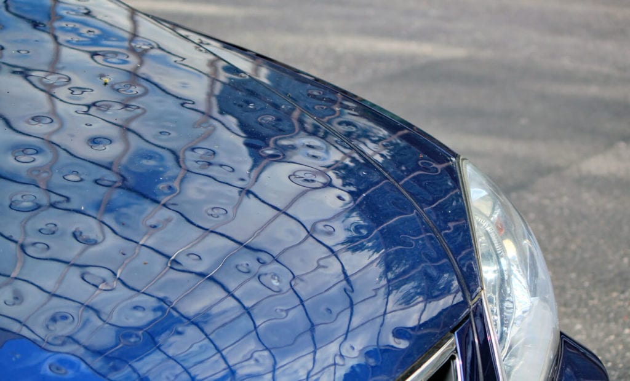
Q: How far does the headlight lens at [514, 281] lie from the point of view of this shot in m? Answer in a sentence.
A: The headlight lens at [514, 281] sits about 1.85 meters away.
Q: How far does pixel [529, 294] lie from the point of view of this shot in m? Answer in a sentence.
A: Pixel [529, 294] sits about 1.85 meters away.
Q: How far does pixel [274, 211] lie from the point of view of this shot in m? Answer in a sentence.
A: Pixel [274, 211] sits about 1.68 meters away.
Q: How far does pixel [466, 286] lie from the point of view of this shot in m? Answer in a sentence.
A: Pixel [466, 286] sits about 1.69 meters away.
Q: How far does pixel [89, 172] lie from the point of view of this shot in m? Answer in a sentence.
A: Pixel [89, 172] sits about 1.68 meters away.
Q: Estimate the true distance between pixel [529, 294] and the headlight lens at [514, 281]. Use m. Tell me briefly.
A: Roughly 0.03 meters in a straight line.
Q: I want to know how far pixel [89, 172] is from pixel [466, 286]. Use m. Tell me briefly.
A: Looks like 0.60 meters.
